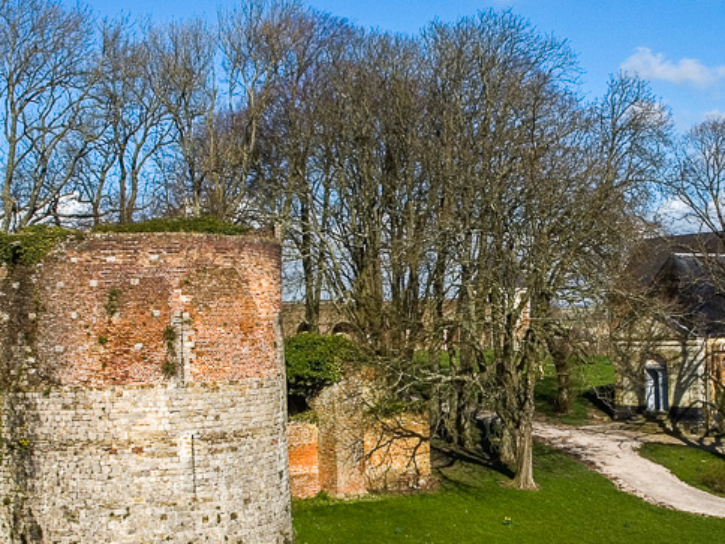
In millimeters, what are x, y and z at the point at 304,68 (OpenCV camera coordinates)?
(-1749, -6457, 33807)

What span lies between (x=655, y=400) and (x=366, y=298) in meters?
17.6

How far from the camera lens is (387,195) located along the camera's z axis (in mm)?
29795

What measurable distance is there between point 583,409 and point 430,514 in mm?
19318

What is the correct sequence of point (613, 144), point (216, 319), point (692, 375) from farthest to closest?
point (692, 375)
point (613, 144)
point (216, 319)

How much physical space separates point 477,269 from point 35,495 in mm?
14076

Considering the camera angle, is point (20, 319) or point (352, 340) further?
point (352, 340)

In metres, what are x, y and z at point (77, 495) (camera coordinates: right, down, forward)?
(-4.36, 3.46, 16.44)

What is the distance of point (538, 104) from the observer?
91.4 feet

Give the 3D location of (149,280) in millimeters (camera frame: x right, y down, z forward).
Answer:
(-3257, 158, 16549)

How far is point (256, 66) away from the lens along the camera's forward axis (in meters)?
33.7

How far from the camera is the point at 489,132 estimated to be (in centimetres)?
2735

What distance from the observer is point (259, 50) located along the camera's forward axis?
110 ft

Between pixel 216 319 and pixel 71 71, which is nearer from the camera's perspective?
pixel 216 319

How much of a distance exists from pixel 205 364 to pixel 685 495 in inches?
627

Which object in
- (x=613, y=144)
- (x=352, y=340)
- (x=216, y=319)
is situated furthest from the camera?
(x=613, y=144)

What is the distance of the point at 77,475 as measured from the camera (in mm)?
16442

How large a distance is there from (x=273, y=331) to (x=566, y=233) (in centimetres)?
1148

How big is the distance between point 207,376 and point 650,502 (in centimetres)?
1432

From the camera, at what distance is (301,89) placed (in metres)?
33.2

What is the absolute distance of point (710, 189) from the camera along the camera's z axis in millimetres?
30044

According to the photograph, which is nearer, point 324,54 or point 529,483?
point 529,483

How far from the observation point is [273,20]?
33808mm
